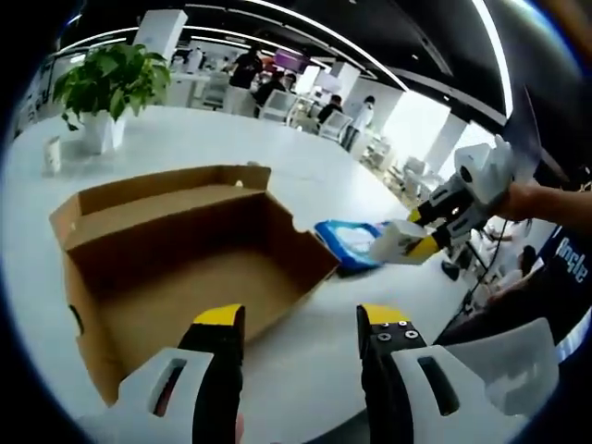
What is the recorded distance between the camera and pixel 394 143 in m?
4.522

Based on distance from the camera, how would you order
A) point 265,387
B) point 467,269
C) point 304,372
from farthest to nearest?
point 467,269, point 304,372, point 265,387

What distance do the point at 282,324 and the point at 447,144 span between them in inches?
213.54

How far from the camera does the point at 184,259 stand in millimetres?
237

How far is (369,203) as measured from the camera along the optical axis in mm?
654

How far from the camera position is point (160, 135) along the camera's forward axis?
1.499ft

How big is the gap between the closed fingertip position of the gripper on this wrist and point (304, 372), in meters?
0.151

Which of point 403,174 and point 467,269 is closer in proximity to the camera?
point 467,269

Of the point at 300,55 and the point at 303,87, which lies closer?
the point at 300,55

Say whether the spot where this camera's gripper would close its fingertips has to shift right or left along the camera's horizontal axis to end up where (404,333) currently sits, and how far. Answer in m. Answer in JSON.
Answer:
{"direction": "right", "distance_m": 0.050}

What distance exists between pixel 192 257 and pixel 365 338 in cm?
25.1

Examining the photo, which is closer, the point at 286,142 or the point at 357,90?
the point at 286,142

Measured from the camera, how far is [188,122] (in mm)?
603

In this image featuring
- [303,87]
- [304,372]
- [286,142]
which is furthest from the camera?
[303,87]

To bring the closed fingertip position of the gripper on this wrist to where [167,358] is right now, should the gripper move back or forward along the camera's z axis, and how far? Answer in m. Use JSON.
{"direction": "back", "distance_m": 0.076}

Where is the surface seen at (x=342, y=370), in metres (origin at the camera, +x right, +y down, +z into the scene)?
(0.054, 0.202, 0.206)

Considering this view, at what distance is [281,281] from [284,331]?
0.078 m

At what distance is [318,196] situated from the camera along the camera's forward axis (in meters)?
0.532

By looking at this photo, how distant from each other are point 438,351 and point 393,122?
600.9 cm

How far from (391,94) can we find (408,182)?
3324 mm

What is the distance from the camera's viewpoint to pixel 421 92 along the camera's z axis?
12.816ft

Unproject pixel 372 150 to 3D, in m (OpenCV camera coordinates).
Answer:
(1.675, -1.716, 4.315)

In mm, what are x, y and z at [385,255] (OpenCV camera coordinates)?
(109, 45, 241)

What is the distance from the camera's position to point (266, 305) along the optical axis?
242mm

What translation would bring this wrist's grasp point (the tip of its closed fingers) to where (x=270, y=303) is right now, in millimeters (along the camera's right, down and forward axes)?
(-41, 61, 122)

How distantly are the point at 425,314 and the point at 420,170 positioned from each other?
416.6cm

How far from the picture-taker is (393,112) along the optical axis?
4658 millimetres
